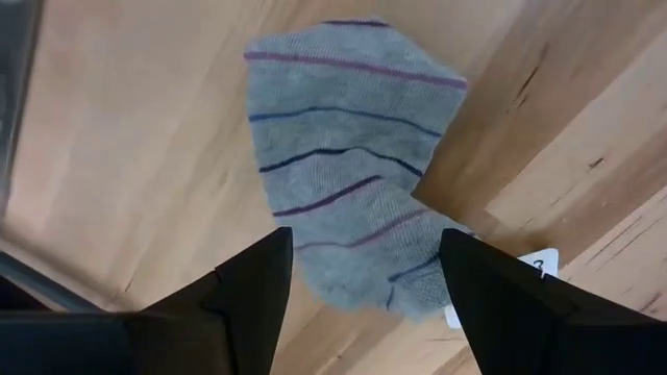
Is it the case that point 89,298 is closer to the camera than the grey striped sock located at 349,178? (yes/no)
Answer:
no
How far away from the viewer does point 594,183 sit? In cm, please. Roughly is fine. Say it as you would aloud.
Answer:
fourteen centimetres
what depth is point 630,182 at
In cm, please. Roughly is fine. Say it as you would aloud.
Answer:
thirteen centimetres
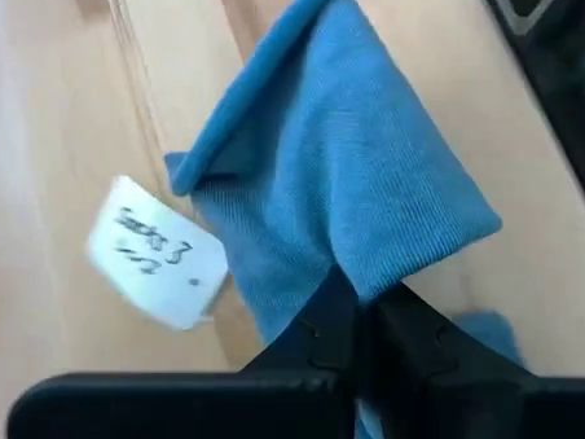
Is it the case that the soft blue sock located at 343,193 is closer to the camera than point 143,361? (yes/no)
Answer:
yes
How far away from the viewer does point 584,341 sit? In cm, please. Roughly is fine. Say it as you would aloud.
Answer:
thirteen centimetres
what depth is point 528,299 at
In cm, please. Roughly is fine. Say it as you would aloud.
Answer:
thirteen centimetres
